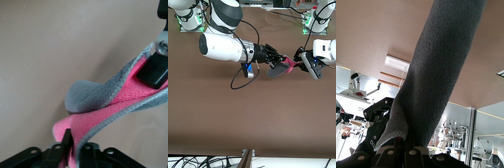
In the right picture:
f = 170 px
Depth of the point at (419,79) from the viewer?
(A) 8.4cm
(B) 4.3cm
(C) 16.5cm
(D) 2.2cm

C

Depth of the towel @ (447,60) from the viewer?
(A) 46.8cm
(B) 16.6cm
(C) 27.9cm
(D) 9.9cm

B

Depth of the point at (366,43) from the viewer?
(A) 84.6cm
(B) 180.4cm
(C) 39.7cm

A

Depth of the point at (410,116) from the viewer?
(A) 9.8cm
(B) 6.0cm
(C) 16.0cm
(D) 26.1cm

C

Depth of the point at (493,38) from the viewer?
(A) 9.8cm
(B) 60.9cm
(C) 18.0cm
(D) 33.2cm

B

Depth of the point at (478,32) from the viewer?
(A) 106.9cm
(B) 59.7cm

B

